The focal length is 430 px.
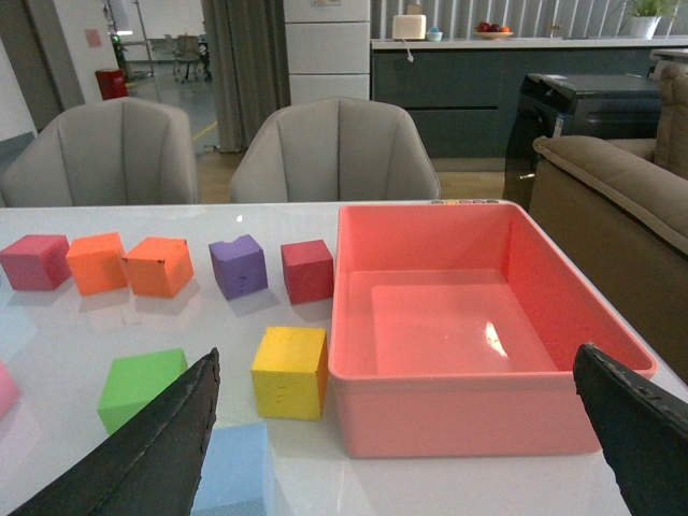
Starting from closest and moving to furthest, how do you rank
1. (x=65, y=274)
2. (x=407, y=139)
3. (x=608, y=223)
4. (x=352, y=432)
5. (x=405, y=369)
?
(x=352, y=432) → (x=405, y=369) → (x=65, y=274) → (x=407, y=139) → (x=608, y=223)

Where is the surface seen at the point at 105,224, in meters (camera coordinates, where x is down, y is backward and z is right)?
(-0.074, -0.799, -0.450)

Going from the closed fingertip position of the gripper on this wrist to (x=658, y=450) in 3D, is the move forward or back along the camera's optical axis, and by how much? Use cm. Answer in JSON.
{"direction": "back", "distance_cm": 2.5}

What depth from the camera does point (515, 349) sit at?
18.88 inches

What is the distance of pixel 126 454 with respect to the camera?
68mm

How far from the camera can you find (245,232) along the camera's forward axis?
753mm

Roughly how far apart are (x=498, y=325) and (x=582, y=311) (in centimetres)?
11.9

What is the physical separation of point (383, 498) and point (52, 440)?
30.6cm

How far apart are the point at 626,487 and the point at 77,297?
2.167 ft

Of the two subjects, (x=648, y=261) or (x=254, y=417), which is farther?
(x=648, y=261)

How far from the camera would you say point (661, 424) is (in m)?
0.074

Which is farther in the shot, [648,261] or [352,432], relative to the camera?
[648,261]

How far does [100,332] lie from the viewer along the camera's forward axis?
0.523 m

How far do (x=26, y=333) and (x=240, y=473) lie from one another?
406mm

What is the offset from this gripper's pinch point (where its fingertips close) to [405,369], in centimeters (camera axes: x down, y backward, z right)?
(9.1, -35.9, 5.7)

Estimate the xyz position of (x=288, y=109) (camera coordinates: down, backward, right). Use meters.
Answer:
(-0.373, -1.031, -0.136)

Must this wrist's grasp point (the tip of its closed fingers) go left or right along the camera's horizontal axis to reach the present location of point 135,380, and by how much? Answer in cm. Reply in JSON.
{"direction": "left", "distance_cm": 18.6}

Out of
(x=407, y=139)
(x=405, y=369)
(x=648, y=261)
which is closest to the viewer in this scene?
(x=405, y=369)

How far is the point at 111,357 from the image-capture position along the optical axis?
0.485 meters

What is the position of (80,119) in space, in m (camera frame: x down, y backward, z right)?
(-0.348, -1.028, -0.643)

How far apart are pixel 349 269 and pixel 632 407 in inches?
21.15

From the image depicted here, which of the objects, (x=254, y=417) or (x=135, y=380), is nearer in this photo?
(x=135, y=380)

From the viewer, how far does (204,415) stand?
9.0 centimetres

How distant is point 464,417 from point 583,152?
55.68 inches

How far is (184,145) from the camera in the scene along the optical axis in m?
0.997

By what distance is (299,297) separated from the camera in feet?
1.841

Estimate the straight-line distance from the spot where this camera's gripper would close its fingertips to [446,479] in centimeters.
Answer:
30.5
